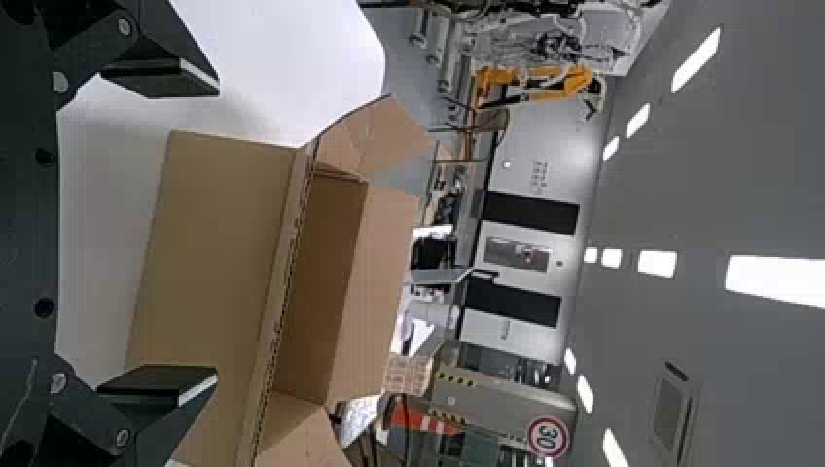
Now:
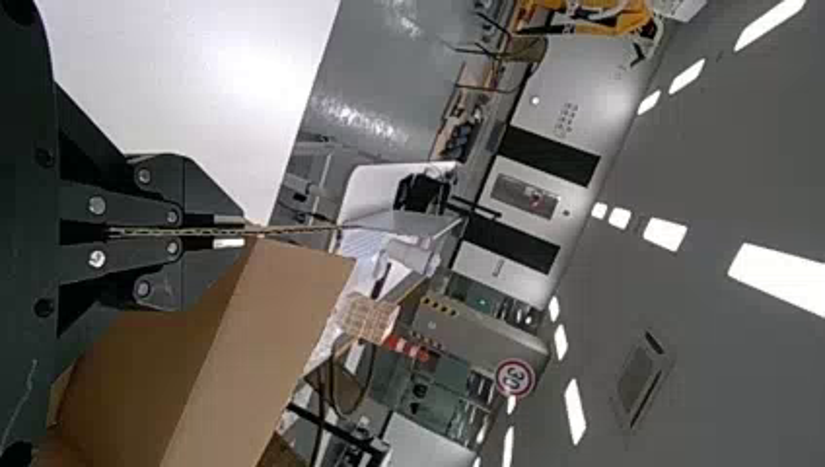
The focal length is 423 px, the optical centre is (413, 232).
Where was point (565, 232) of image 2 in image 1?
[563, 282]
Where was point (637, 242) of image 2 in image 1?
[633, 277]
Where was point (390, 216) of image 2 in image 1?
[409, 276]
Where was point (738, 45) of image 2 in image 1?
[674, 88]
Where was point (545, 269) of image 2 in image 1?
[552, 323]
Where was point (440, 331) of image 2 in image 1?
[461, 405]
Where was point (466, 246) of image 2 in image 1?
[469, 313]
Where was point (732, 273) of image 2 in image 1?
[729, 286]
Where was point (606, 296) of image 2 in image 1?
[618, 336]
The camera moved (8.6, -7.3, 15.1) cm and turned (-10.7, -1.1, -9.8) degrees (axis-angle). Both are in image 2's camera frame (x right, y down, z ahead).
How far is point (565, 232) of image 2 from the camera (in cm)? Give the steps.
Same point in image 1: (563, 282)
Lens distortion: small
Without the rotation = (563, 282) rotated by (10.7, 1.1, 9.8) degrees = (567, 229)
Parallax in y = 229 - 232 = -3 px, too small to triangulate
Estimated depth: about 1015.2 cm
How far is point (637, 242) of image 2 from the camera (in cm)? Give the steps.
Same point in image 1: (633, 277)
Lens distortion: small
Without the rotation = (633, 277) rotated by (10.7, 1.1, 9.8) degrees = (637, 236)
Parallax in y = 236 - 242 = -6 px, too small to triangulate
Estimated depth: about 581.4 cm
